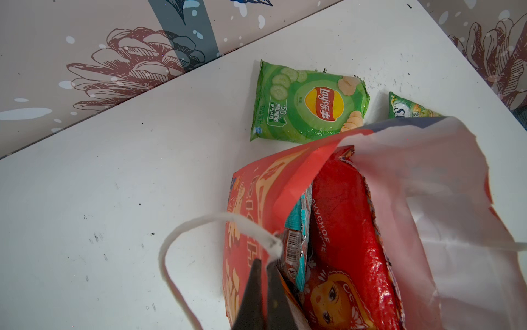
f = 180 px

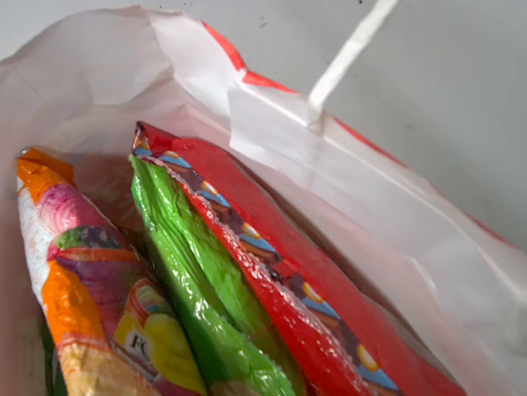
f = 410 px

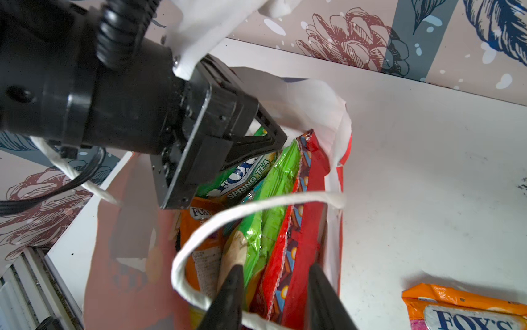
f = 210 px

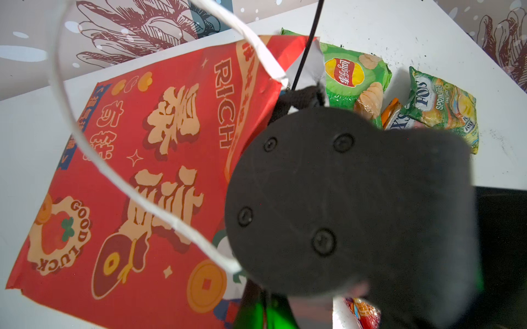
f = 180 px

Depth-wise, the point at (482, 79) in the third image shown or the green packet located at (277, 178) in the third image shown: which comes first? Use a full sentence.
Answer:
Looking at the point at (482, 79) in the third image shown and the green packet located at (277, 178) in the third image shown, the camera sits closer to the green packet located at (277, 178) in the third image shown.
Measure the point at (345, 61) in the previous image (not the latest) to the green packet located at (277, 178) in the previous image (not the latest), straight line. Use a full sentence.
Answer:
The actual distance between the point at (345, 61) in the previous image (not the latest) and the green packet located at (277, 178) in the previous image (not the latest) is close to 43.7 centimetres.
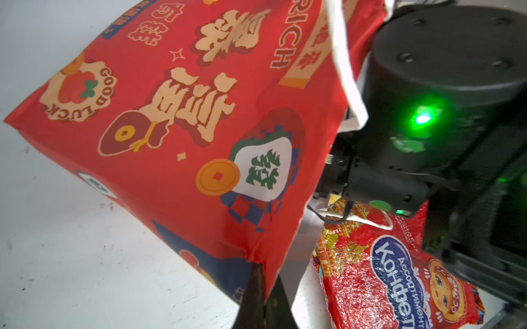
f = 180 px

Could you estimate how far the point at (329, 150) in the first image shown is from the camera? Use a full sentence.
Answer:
The point at (329, 150) in the first image shown appears at a camera distance of 8.6 centimetres.
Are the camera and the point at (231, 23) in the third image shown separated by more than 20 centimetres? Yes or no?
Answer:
No
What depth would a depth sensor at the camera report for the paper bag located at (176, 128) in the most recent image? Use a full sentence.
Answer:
The z-distance from the camera to the paper bag located at (176, 128) in the most recent image is 13.0 centimetres.
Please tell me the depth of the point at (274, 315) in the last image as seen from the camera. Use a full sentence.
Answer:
The camera is separated from the point at (274, 315) in the last image by 6.1 centimetres.
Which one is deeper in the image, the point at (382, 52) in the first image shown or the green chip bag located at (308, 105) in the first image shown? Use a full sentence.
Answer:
Between the green chip bag located at (308, 105) in the first image shown and the point at (382, 52) in the first image shown, the one lying at greater depth is the point at (382, 52) in the first image shown.
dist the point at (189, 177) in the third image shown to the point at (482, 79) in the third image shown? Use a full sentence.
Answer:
The Euclidean distance from the point at (189, 177) in the third image shown to the point at (482, 79) in the third image shown measures 51.8 centimetres.
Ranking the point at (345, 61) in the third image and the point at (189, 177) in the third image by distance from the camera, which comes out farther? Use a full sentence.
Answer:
Ranking the point at (345, 61) in the third image and the point at (189, 177) in the third image by depth, the farther comes out as the point at (345, 61) in the third image.
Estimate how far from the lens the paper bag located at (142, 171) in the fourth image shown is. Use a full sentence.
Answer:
The distance between the lens and the paper bag located at (142, 171) in the fourth image shown is 15.5 centimetres.
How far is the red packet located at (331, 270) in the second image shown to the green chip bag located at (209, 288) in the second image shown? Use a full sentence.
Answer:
Taking depth into account, the red packet located at (331, 270) in the second image shown and the green chip bag located at (209, 288) in the second image shown are 5.2 centimetres apart.
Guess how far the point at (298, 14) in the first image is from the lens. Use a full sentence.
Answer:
The image puts the point at (298, 14) in the first image at a depth of 45.4 centimetres.
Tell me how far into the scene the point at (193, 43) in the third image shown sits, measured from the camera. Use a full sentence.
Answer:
The point at (193, 43) in the third image shown is at a depth of 9.9 centimetres.
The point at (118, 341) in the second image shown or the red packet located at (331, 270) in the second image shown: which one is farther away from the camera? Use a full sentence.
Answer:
Of the two, the point at (118, 341) in the second image shown and the red packet located at (331, 270) in the second image shown, the farther is the red packet located at (331, 270) in the second image shown.
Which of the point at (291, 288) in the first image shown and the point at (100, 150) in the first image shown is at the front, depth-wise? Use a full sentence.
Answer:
Of the point at (100, 150) in the first image shown and the point at (291, 288) in the first image shown, the one nearer the lens is the point at (291, 288) in the first image shown.
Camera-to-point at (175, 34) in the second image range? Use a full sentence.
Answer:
Relative to the camera, the point at (175, 34) in the second image sits at a depth of 14.0 centimetres.
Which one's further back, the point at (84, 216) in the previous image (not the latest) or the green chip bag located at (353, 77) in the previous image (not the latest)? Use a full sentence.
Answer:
Of the point at (84, 216) in the previous image (not the latest) and the green chip bag located at (353, 77) in the previous image (not the latest), the one with the larger depth is the green chip bag located at (353, 77) in the previous image (not the latest).
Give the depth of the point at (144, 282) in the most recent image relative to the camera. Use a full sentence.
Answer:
The distance between the camera and the point at (144, 282) in the most recent image comes out to 22.4 centimetres.
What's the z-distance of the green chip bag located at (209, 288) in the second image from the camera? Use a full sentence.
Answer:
The green chip bag located at (209, 288) in the second image appears at a camera distance of 16.9 centimetres.
